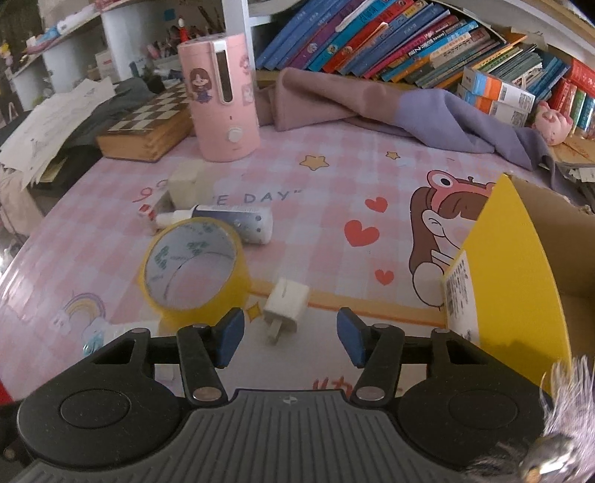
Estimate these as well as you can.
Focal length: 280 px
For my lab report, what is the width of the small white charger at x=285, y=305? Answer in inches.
1.0 in
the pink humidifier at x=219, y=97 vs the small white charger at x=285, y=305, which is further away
the pink humidifier
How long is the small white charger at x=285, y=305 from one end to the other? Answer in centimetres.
4.8 cm
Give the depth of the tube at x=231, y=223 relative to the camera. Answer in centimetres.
23.9 cm
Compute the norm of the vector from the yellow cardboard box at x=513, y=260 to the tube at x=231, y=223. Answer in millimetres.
215 mm
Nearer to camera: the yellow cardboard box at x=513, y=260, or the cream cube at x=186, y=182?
the yellow cardboard box
